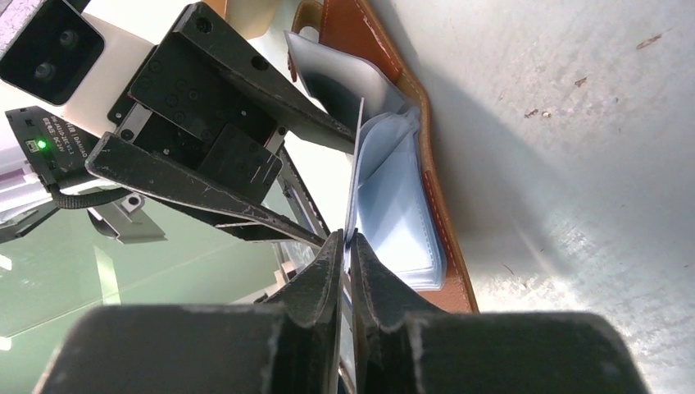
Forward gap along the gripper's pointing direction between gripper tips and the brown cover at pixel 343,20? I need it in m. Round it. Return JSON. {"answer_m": 0.08}
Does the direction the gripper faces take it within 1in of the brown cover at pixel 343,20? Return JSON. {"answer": false}
